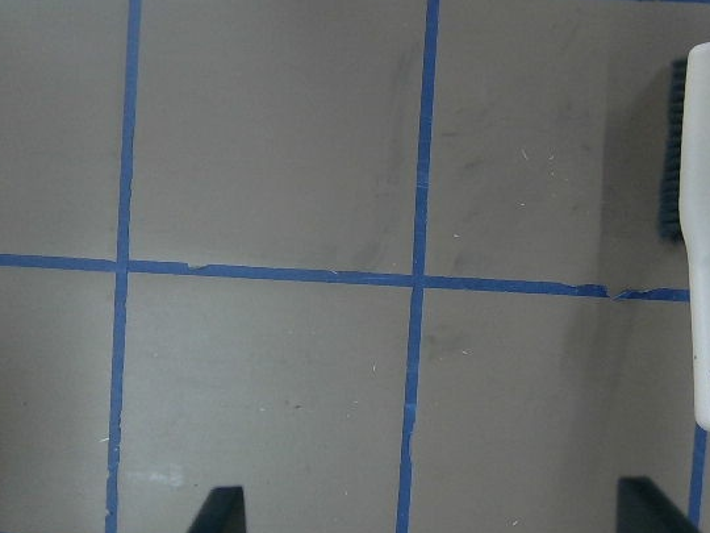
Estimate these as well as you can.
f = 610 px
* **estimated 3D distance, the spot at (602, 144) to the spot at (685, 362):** 19 centimeters
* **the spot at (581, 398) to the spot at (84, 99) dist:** 47 centimeters
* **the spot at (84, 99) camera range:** 51 centimeters
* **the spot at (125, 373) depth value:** 51 centimeters
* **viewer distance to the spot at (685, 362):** 48 centimeters
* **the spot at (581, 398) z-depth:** 49 centimeters
